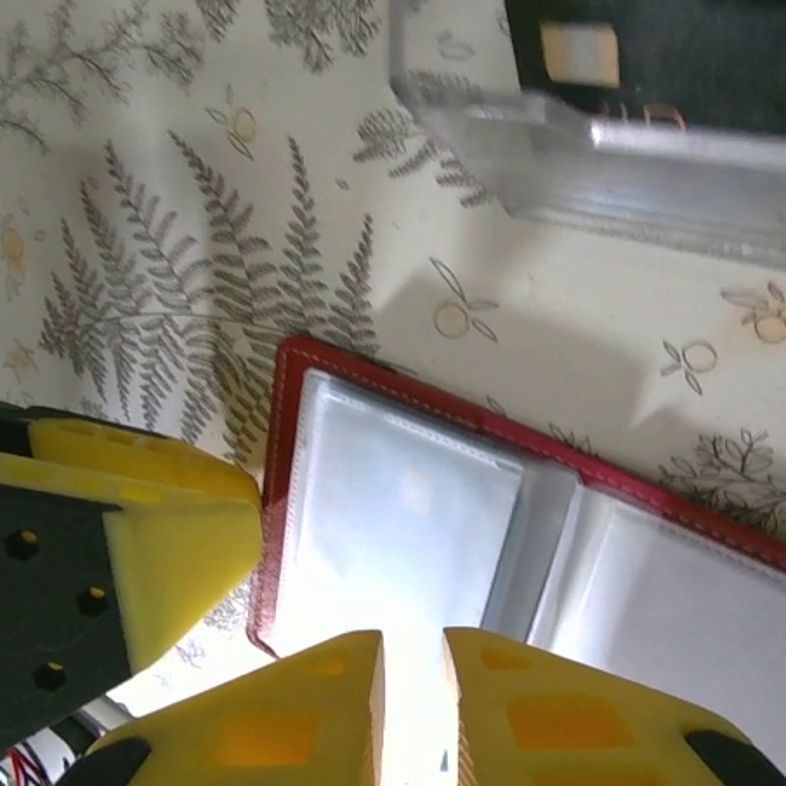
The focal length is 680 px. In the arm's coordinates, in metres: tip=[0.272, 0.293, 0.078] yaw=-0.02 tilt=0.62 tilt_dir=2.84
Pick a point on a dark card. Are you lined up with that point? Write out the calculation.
Dark card: pixel (748, 58)
Going straight down, the gripper lands at: (569, 513)
Offset right in the image ≈ 0.024 m
Offset up in the image ≈ 0.083 m
Image right, in the arm's axes = (cos(yaw), sin(yaw)) = (cos(-0.02), sin(-0.02)) = (1.000, -0.020)
Image up, in the arm's axes = (-sin(yaw), cos(yaw)) = (0.020, 1.000)
Move = offset right · image right + offset up · image up = 0.024 · (1.000, -0.020) + 0.083 · (0.020, 1.000) = (0.026, 0.083) m
New position = tip + move = (0.272, 0.293) + (0.026, 0.083) = (0.298, 0.376) m
Distance to move = √(0.026² + 0.083²) = 0.087 m
Lined up (within 0.02 m)? 0.087 ≥ 0.02, so no
